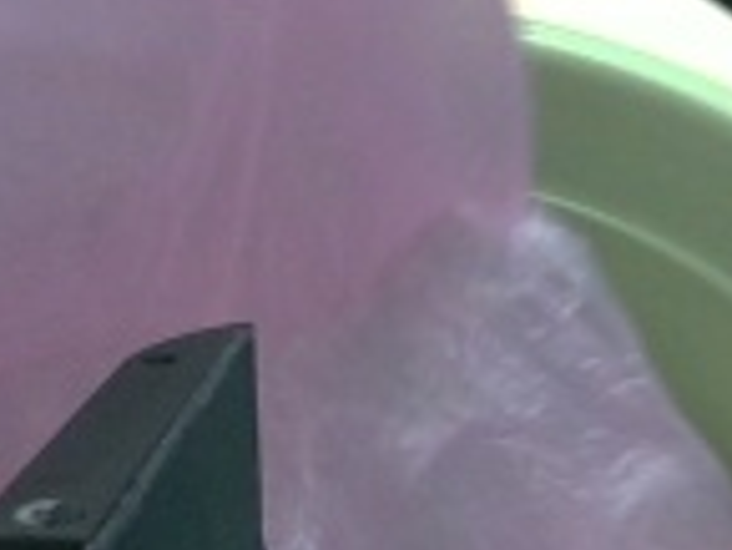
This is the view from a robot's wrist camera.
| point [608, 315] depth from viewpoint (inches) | 7.7 |
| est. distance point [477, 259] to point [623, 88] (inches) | 1.6 |
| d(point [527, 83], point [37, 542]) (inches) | 5.4 |
